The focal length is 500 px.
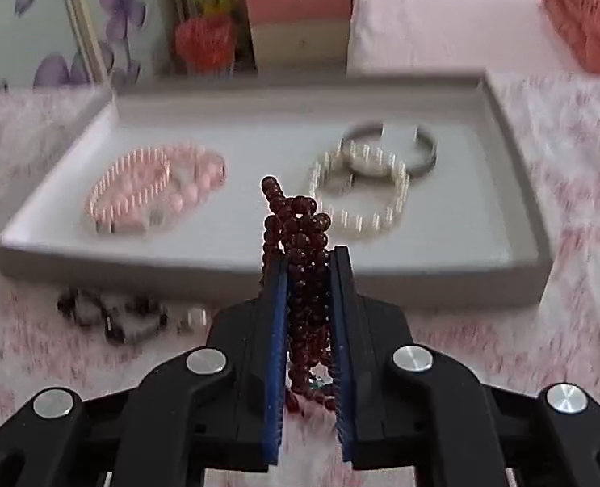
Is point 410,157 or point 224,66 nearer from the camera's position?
point 410,157

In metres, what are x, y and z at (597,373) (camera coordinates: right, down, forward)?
(0.137, 0.068, 0.200)

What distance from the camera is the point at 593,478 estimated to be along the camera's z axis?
5.1 cm

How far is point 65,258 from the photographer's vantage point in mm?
258

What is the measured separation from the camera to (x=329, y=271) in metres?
0.108

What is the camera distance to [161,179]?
335mm

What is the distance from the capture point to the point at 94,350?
248 mm

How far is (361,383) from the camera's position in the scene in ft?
0.245

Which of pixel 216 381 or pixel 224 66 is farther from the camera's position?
pixel 224 66

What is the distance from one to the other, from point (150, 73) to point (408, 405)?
215.0 cm

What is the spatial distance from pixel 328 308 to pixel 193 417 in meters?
0.049

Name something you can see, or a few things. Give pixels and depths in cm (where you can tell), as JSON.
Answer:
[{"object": "black bead bracelet", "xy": [112, 313]}, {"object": "metal bangle", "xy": [427, 148]}, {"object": "nightstand", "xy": [298, 18], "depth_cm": 185.5}, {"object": "small pearl", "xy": [193, 317], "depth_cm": 25.0}, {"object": "white pearl bracelet", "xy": [362, 196]}, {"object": "dark red bead bracelet", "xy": [298, 237]}]

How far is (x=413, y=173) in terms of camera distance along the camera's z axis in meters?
0.315

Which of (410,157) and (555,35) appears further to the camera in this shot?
(555,35)

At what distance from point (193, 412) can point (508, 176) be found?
274mm

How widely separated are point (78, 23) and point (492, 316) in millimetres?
1667

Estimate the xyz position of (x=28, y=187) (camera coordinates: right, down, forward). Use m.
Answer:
(-0.192, -0.031, 0.315)

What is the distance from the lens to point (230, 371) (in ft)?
0.251
